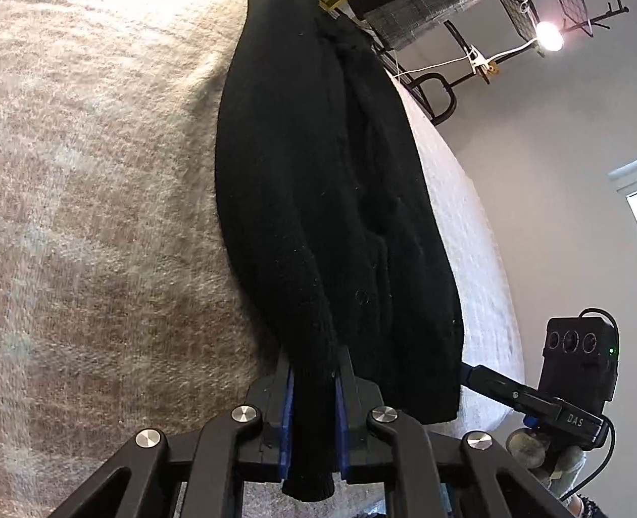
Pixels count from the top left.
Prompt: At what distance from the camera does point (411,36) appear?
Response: 76.2 cm

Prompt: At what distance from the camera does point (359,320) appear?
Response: 17.0 cm

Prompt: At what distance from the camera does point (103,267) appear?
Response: 11.0 cm

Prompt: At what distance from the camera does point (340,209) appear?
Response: 18.8 cm

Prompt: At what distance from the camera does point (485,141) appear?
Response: 143.5 cm

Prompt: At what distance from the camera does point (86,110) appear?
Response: 12.0 cm

